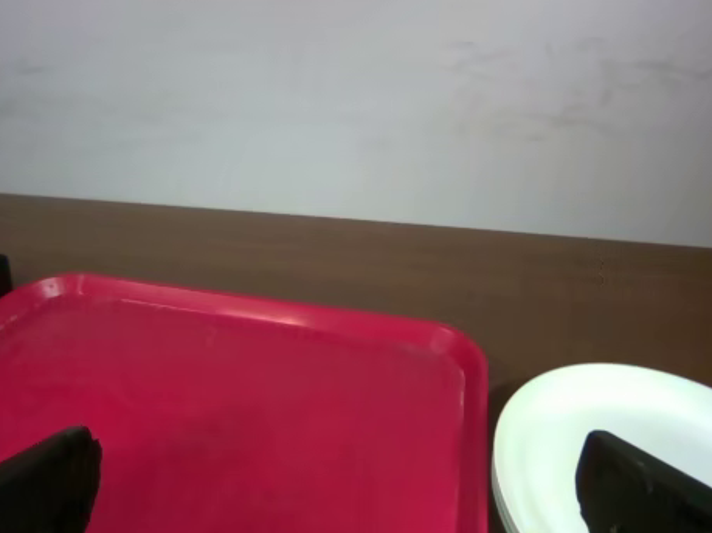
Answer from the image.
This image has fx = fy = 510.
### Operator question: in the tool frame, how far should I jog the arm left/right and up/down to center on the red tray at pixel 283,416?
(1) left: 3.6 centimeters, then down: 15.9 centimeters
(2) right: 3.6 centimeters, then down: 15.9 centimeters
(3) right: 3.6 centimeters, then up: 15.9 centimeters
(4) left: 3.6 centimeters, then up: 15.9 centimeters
(1) left: 3.6 centimeters, then down: 15.9 centimeters

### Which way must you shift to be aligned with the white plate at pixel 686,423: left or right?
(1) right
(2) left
(1) right

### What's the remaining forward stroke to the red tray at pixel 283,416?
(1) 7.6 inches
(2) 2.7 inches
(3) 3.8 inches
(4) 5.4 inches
(1) 7.6 inches

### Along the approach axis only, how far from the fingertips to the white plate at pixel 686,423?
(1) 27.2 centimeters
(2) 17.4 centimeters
(2) 17.4 centimeters

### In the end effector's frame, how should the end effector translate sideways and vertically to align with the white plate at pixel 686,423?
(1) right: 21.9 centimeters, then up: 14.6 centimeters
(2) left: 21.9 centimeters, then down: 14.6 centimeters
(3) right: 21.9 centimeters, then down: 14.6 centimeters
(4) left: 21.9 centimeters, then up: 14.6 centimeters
(3) right: 21.9 centimeters, then down: 14.6 centimeters

